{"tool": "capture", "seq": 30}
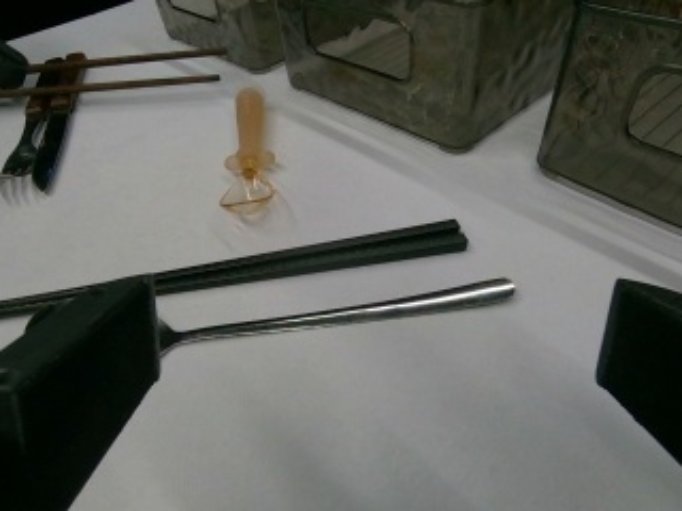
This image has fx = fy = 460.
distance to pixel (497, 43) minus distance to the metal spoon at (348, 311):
4 cm.
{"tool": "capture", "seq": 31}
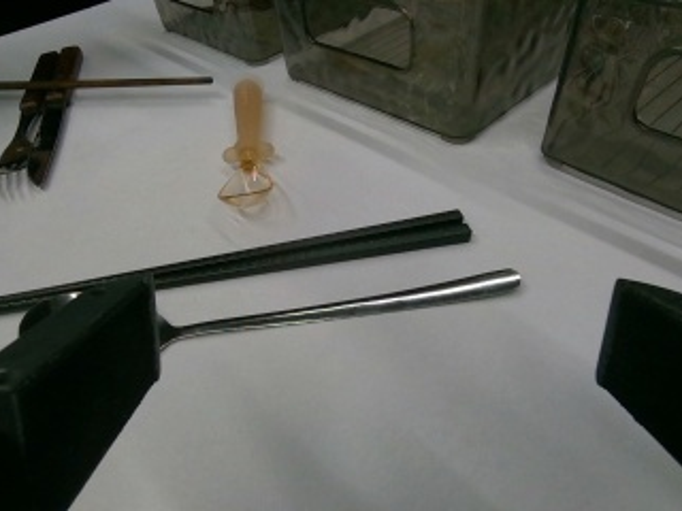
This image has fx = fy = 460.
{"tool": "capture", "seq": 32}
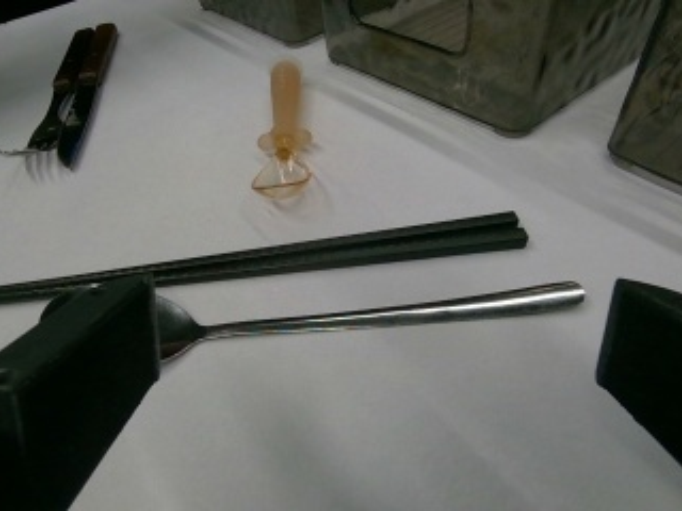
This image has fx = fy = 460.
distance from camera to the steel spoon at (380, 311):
17 cm.
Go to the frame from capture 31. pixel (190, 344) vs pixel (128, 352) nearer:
Pixel (128, 352).
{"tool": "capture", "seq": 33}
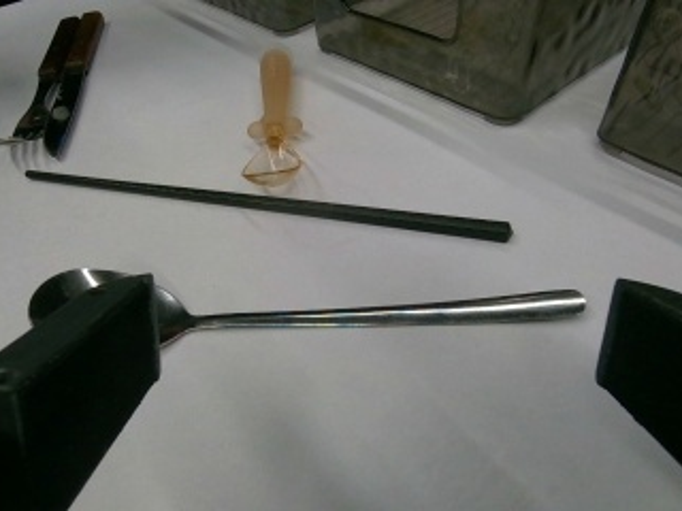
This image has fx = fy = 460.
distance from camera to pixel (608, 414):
13 cm.
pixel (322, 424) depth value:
14 cm.
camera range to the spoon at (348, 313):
16 cm.
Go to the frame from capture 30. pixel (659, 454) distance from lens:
14 cm.
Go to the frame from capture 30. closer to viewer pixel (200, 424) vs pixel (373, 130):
Pixel (200, 424).
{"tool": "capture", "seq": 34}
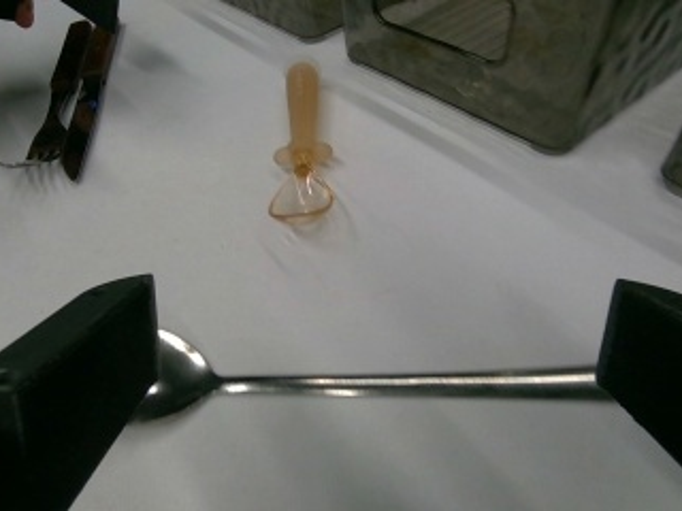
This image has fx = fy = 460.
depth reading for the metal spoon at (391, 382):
15 cm.
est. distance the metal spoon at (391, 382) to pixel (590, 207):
11 cm.
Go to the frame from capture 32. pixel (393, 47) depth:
25 cm.
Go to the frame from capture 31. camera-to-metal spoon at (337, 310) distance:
18 cm.
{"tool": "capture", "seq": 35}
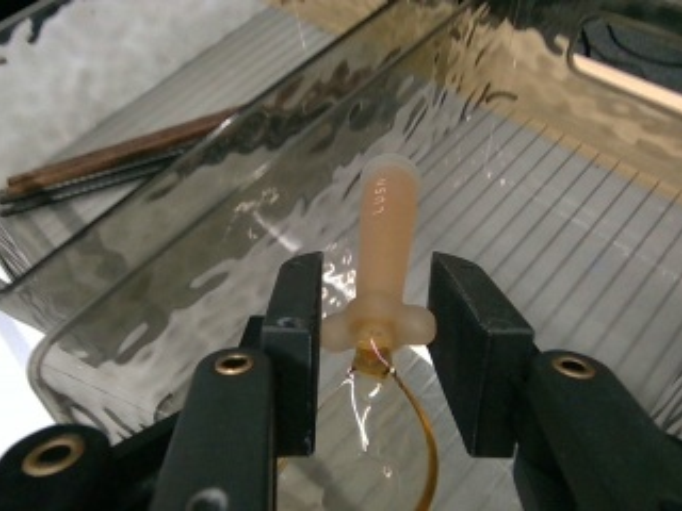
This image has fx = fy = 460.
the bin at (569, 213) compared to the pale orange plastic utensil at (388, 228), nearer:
The pale orange plastic utensil.
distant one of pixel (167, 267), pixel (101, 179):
Pixel (101, 179).
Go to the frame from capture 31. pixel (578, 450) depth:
13 cm.
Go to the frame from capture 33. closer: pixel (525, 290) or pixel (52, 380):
Pixel (52, 380).
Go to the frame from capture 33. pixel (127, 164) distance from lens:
24 cm.
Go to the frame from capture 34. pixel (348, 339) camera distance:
16 cm.
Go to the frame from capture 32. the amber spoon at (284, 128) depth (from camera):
25 cm.
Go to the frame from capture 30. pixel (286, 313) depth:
19 cm.
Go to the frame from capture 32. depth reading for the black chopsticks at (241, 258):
19 cm.
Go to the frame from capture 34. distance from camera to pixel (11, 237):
22 cm.
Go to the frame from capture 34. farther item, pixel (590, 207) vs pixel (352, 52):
Pixel (352, 52).
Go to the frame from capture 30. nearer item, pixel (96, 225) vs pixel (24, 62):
Pixel (96, 225).
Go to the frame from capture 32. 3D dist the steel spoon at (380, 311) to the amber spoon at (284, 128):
13 cm.
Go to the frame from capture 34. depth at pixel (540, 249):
17 cm.
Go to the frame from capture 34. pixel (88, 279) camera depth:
19 cm.
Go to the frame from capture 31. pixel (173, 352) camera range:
17 cm.
